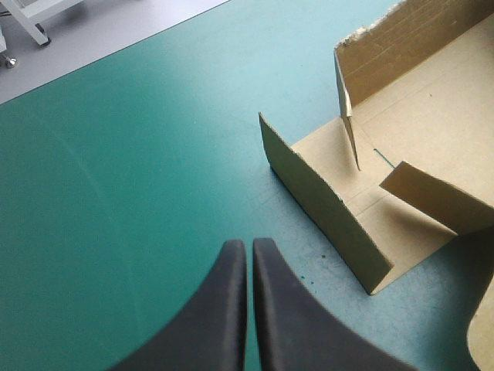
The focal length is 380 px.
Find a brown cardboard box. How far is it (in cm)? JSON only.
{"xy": [394, 178], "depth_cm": 34.6}
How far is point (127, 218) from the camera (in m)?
0.451
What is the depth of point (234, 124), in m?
0.483
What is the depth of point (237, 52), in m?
0.539
